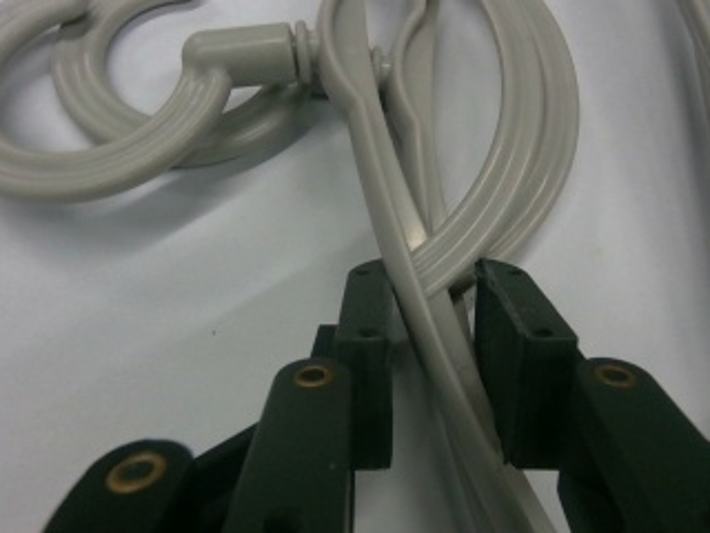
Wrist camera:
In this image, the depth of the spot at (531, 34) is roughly twelve centimetres.
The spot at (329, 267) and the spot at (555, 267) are six centimetres apart.
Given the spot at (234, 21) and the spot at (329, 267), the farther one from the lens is the spot at (234, 21).
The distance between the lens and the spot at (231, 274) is twelve centimetres.
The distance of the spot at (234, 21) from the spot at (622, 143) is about twelve centimetres.
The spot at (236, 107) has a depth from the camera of thirteen centimetres.
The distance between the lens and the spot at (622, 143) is fourteen centimetres.
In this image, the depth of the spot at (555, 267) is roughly thirteen centimetres.
